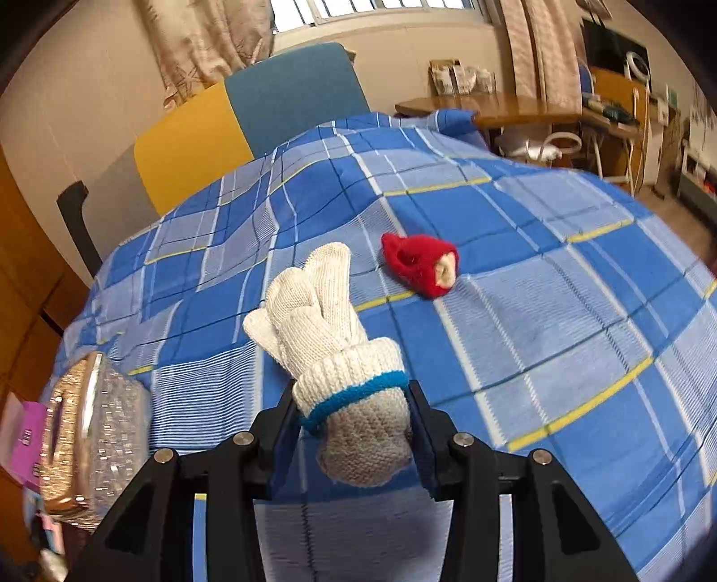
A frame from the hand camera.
1. the depth at point [357, 346]?
4.0 inches
2. the depth at point [514, 390]?
6.6 inches
3. the depth at the blue checked cloth @ [559, 313]?
7.4 inches
